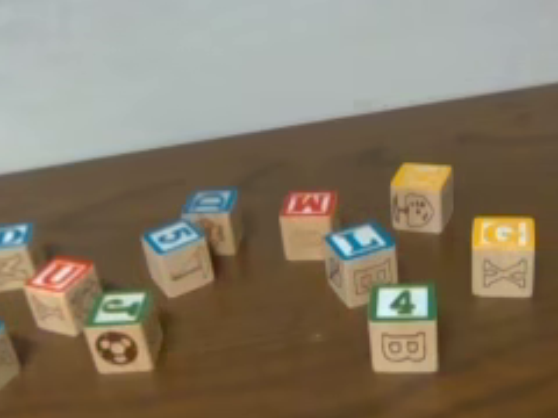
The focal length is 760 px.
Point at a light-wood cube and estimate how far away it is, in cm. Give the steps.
Position in the image: (503, 242)
Edge pixels: (503, 217), (503, 296)
Span in pixels = 296 - 217 = 79 px
Physical span ≈ 4.0 cm
Distance from the camera = focal length · physical span / span in pixels = 760 · 4.0 / 79 = 38.5 cm
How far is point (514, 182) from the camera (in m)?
0.484
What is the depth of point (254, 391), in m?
0.357
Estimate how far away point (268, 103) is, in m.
0.611
